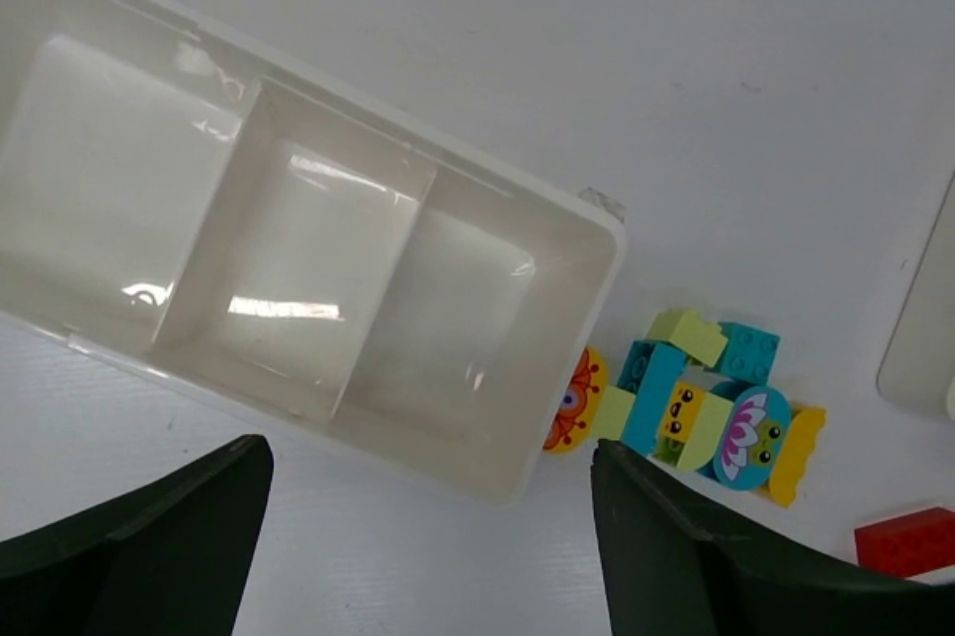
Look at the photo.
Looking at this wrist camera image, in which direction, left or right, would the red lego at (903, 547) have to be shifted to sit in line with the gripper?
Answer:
left
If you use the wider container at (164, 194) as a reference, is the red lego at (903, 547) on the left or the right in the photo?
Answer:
right
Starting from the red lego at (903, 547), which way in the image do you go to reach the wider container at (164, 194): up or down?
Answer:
up
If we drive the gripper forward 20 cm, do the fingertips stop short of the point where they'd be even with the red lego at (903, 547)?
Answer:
no
